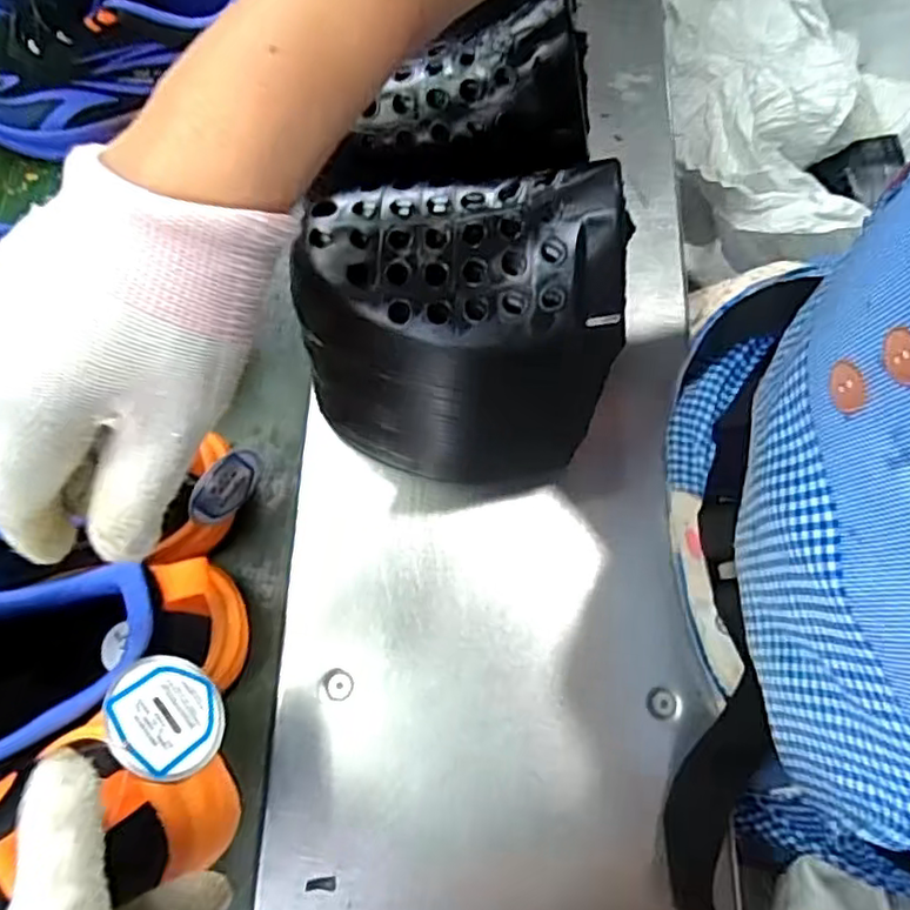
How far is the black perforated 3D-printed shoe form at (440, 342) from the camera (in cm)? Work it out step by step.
Edge pixels: (293, 304), (625, 304)
Physical size ~ 16.9 cm
Apparent size = 625 - 293 = 332 px
Focal length ~ 750 px
Depth = focal length * physical size / apparent size = 750 * 16.9 / 332 = 38.2 cm
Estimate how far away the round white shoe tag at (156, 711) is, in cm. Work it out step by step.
Edge pixels: (163, 655), (163, 782)
Physical size ~ 5.1 cm
Apparent size = 782 - 655 = 127 px
Depth = focal length * physical size / apparent size = 750 * 5.1 / 127 = 30.1 cm
